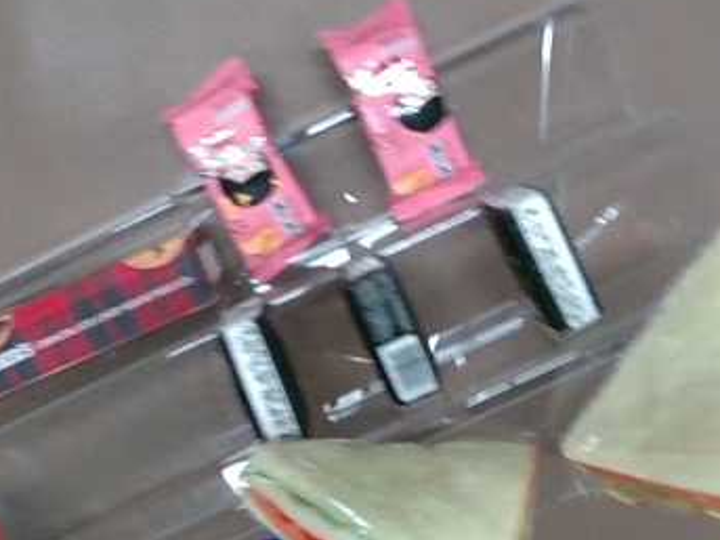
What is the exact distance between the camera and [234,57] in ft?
1.747

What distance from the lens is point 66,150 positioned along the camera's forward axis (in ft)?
1.746

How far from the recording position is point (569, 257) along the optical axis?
1.376 ft

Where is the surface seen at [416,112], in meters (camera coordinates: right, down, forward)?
(0.032, -0.091, 0.479)

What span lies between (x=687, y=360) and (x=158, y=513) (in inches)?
14.55

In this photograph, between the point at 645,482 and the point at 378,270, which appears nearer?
the point at 645,482

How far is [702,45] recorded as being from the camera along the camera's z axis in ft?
1.816

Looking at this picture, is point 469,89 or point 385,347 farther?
point 469,89

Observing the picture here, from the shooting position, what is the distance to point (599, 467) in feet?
1.268

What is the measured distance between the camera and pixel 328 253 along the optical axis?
53.9cm

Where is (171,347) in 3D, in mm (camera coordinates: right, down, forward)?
(-128, 53, 542)

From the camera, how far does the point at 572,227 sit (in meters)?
0.562

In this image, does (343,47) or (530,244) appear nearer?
(530,244)

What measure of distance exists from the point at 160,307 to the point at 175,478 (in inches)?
6.83

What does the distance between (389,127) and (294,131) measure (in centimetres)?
8.6

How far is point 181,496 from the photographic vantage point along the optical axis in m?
0.560

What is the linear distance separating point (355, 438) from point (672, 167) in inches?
11.26

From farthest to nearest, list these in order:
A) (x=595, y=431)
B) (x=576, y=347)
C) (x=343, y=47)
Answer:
(x=576, y=347)
(x=343, y=47)
(x=595, y=431)

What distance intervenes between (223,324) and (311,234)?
9.8cm

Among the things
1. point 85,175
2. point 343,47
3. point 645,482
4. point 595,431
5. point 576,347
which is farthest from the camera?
point 576,347

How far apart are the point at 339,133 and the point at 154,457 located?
0.257 metres

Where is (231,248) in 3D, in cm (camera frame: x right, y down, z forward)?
(-8.4, -1.3, 52.8)

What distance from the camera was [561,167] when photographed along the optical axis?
21.90 inches
